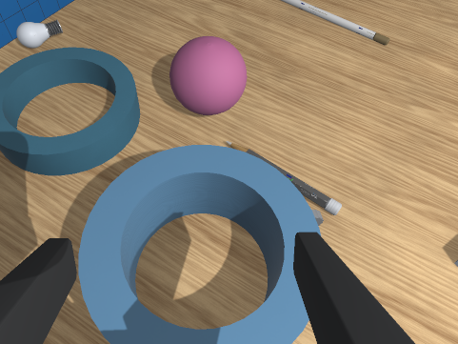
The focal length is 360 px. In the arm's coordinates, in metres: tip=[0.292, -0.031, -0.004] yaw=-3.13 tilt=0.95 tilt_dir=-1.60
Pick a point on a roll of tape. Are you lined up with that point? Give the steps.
Roll of tape: at (177, 196)
Going straight down, the gripper lands at: (189, 317)
Offset right in the image ~ -0.006 m
Offset up in the image ~ 0.059 m
Image right, in the arm's axes = (cos(yaw), sin(yaw)) = (cos(-3.13), sin(-3.13)) = (-1.000, -0.012)
Image up, in the arm's axes = (-sin(yaw), cos(yaw)) = (0.012, -1.000)
Move = offset right * image right + offset up * image up = -0.006 * (-1.000, -0.012) + 0.059 * (0.012, -1.000) = (0.007, -0.059) m
Target = tip + move = (0.292, -0.031) + (0.007, -0.059) = (0.299, -0.090) m
Distance to move = sqrt(0.007**2 + (-0.059)**2) = 0.059 m
Lined up (within 0.02 m)? 0.059 >= 0.02, so no
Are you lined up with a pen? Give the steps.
Pen: at (328, 16)
Going straight down, the gripper lands at: (189, 317)
Offset right in the image ~ 0.132 m
Offset up in the image ~ 0.270 m
Image right, in the arm's axes = (cos(yaw), sin(yaw)) = (cos(-3.13), sin(-3.13)) = (-1.000, -0.012)
Image up, in the arm's axes = (-sin(yaw), cos(yaw)) = (0.012, -1.000)
Move = offset right * image right + offset up * image up = 0.132 * (-1.000, -0.012) + 0.270 * (0.012, -1.000) = (-0.129, -0.272) m
Target = tip + move = (0.292, -0.031) + (-0.129, -0.272) = (0.163, -0.303) m
Distance to move = sqrt((-0.129)**2 + (-0.272)**2) = 0.301 m
Lined up (within 0.02 m)? 0.301 >= 0.02, so no
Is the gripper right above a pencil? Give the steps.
Pencil: at (302, 186)
Going straight down, the gripper lands at: (189, 317)
Offset right in the image ~ 0.073 m
Offset up in the image ~ 0.077 m
Image right, in the arm's axes = (cos(yaw), sin(yaw)) = (cos(-3.13), sin(-3.13)) = (-1.000, -0.012)
Image up, in the arm's axes = (-sin(yaw), cos(yaw)) = (0.012, -1.000)
Move = offset right * image right + offset up * image up = 0.073 * (-1.000, -0.012) + 0.077 * (0.012, -1.000) = (-0.072, -0.078) m
Target = tip + move = (0.292, -0.031) + (-0.072, -0.078) = (0.220, -0.109) m
Distance to move = sqrt((-0.072)**2 + (-0.078)**2) = 0.106 m
Lined up (within 0.02 m)? 0.106 >= 0.02, so no
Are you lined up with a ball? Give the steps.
Ball: at (208, 75)
Going straight down, the gripper lands at: (189, 317)
Offset right in the image ~ 0.012 m
Offset up in the image ~ 0.137 m
Image right, in the arm's axes = (cos(yaw), sin(yaw)) = (cos(-3.13), sin(-3.13)) = (-1.000, -0.012)
Image up, in the arm's axes = (-sin(yaw), cos(yaw)) = (0.012, -1.000)
Move = offset right * image right + offset up * image up = 0.012 * (-1.000, -0.012) + 0.137 * (0.012, -1.000) = (-0.010, -0.137) m
Target = tip + move = (0.292, -0.031) + (-0.010, -0.137) = (0.282, -0.168) m
Distance to move = sqrt((-0.010)**2 + (-0.137)**2) = 0.137 m
Lined up (within 0.02 m)? 0.137 >= 0.02, so no
